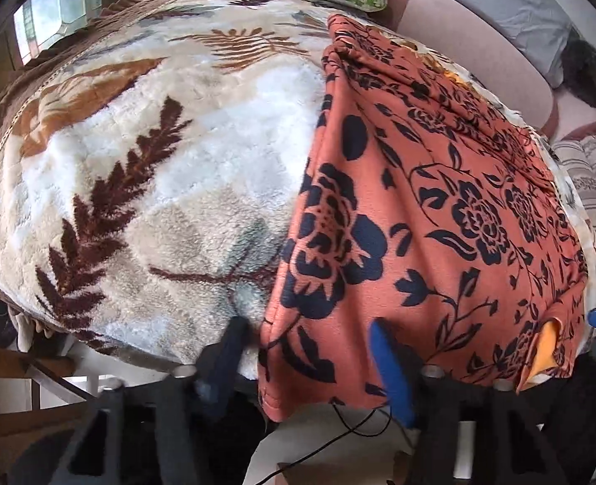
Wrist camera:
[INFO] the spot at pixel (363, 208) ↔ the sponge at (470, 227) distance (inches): Not in the image
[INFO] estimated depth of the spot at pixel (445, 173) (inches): 6.4
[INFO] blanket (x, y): (140, 187)
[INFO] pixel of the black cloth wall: Not in view
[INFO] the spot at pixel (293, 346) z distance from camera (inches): 4.0
